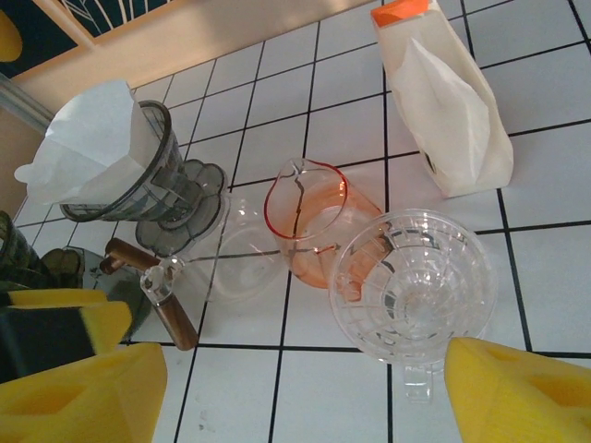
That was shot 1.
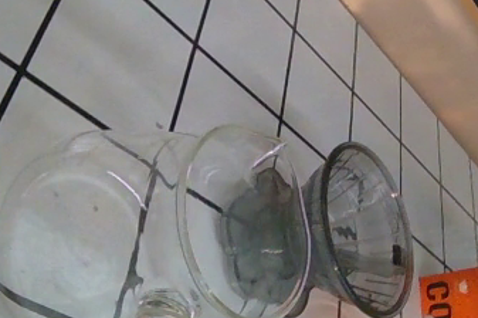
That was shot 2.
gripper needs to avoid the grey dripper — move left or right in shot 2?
left
